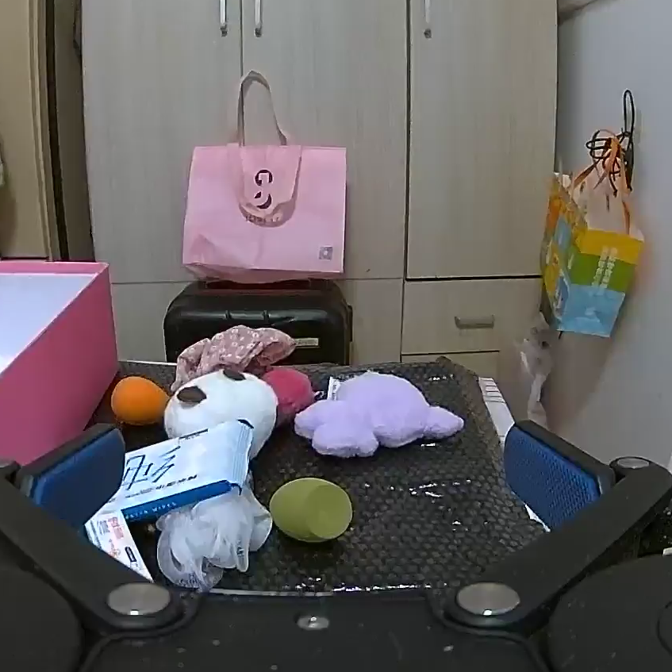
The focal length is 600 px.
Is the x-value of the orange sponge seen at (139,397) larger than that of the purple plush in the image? no
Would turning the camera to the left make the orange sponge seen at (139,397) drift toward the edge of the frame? no
